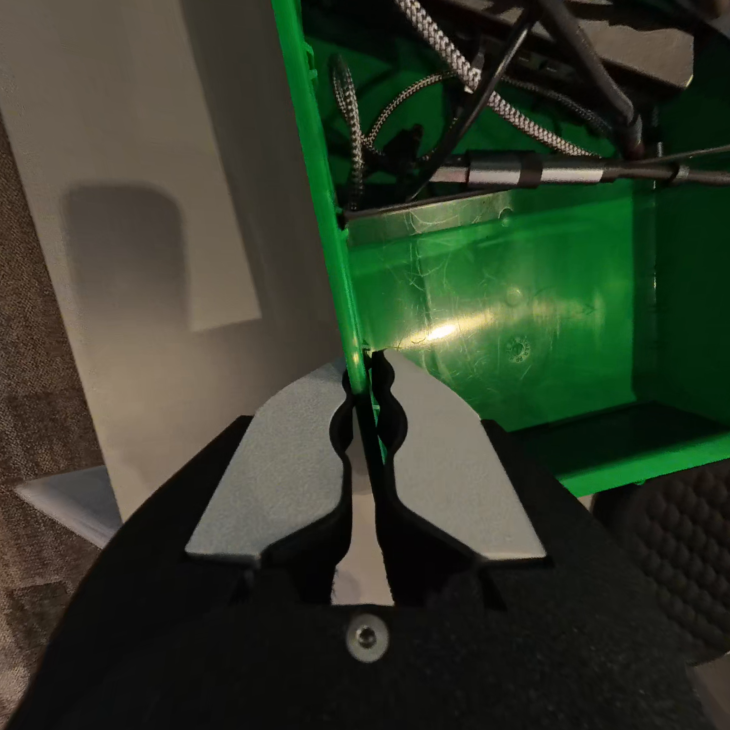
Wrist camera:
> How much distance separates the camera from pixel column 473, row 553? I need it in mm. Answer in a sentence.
In camera coordinates, pixel column 473, row 553 has a depth of 62 millimetres.
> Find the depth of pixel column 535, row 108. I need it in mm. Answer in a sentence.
From the viewpoint of this photo, pixel column 535, row 108 is 189 millimetres away.
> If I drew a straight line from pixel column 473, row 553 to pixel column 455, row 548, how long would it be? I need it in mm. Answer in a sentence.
The distance separating pixel column 473, row 553 and pixel column 455, row 548 is roughly 3 millimetres.
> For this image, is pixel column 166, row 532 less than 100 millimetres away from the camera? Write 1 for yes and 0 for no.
1
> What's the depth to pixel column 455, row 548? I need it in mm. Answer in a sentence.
The camera sees pixel column 455, row 548 at a depth of 63 millimetres.
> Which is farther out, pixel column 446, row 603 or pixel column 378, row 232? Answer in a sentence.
Out of pixel column 446, row 603 and pixel column 378, row 232, the one further from the camera is pixel column 378, row 232.
